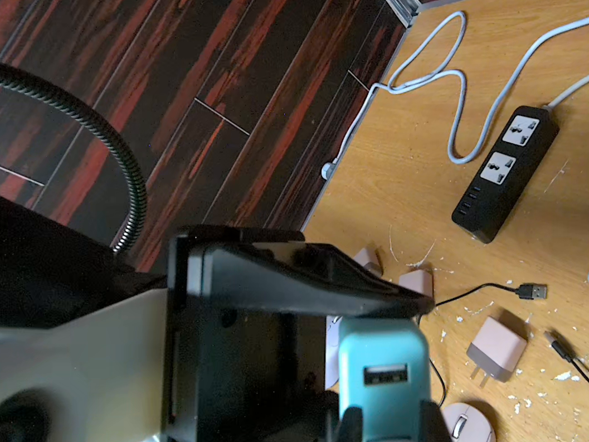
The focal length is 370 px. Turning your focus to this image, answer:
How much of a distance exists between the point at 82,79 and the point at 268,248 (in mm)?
618

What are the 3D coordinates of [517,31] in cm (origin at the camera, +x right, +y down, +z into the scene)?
(33.0, -26.5, 49.2)

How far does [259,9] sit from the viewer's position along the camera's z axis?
2.339 ft

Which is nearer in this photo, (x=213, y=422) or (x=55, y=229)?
(x=213, y=422)

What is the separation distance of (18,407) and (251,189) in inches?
27.64

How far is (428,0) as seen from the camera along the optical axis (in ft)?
2.510

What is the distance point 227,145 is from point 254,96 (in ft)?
0.336

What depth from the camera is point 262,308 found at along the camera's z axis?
150 mm

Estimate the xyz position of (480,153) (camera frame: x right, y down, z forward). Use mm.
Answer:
(252, -86, 463)

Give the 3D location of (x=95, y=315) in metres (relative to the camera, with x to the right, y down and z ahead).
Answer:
(-0.062, 0.028, 0.140)

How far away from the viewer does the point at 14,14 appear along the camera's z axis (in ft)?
1.997

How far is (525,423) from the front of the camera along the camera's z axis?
30.3 centimetres

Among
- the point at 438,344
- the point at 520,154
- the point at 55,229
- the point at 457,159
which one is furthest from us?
the point at 457,159

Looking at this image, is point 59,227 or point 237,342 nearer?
point 237,342

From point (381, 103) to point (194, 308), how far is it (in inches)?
25.41

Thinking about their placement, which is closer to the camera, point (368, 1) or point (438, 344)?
point (438, 344)

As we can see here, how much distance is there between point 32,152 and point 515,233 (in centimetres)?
69.4

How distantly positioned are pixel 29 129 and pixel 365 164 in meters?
0.512

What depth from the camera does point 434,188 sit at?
0.509 meters

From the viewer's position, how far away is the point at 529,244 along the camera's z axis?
1.178 ft

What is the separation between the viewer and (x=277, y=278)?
0.467 ft

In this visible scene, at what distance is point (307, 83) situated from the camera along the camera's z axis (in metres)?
0.780

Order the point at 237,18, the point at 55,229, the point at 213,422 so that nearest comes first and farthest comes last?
1. the point at 213,422
2. the point at 55,229
3. the point at 237,18
